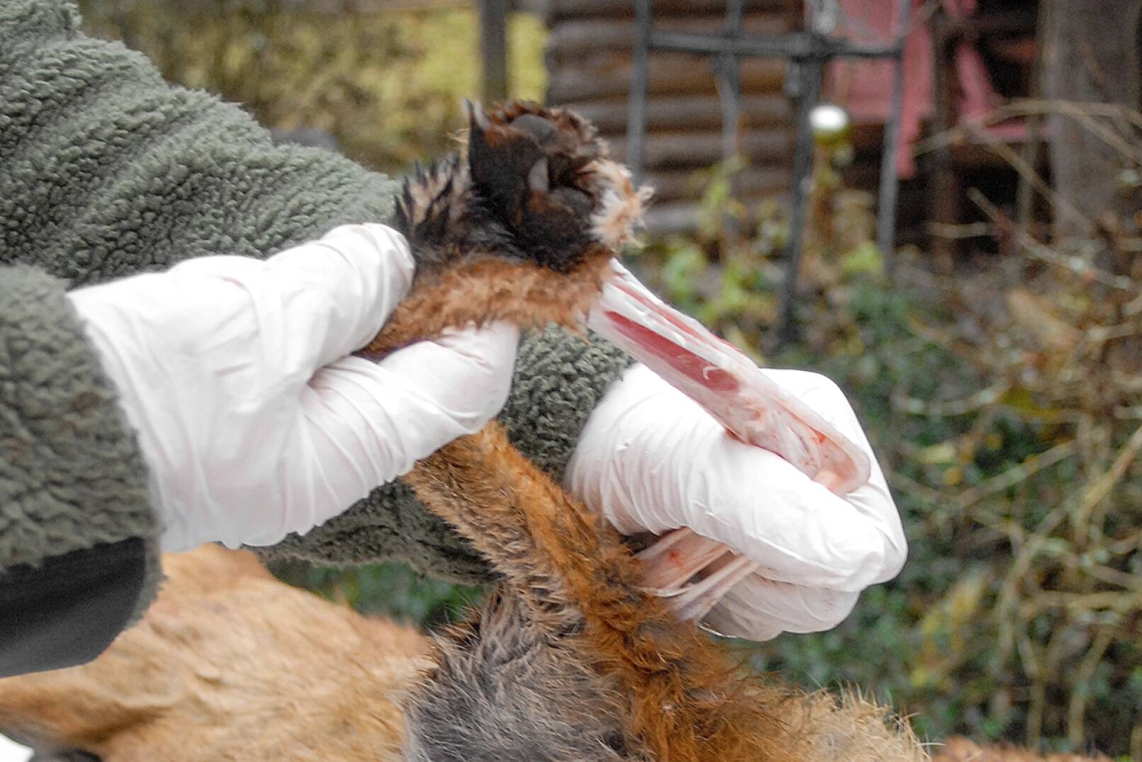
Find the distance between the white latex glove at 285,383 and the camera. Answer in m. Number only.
0.598
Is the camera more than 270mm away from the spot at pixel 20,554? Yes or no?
Yes.
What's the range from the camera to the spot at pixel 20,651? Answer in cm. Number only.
60.4
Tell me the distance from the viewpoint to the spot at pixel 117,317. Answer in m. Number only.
0.584
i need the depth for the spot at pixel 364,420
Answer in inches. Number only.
24.4
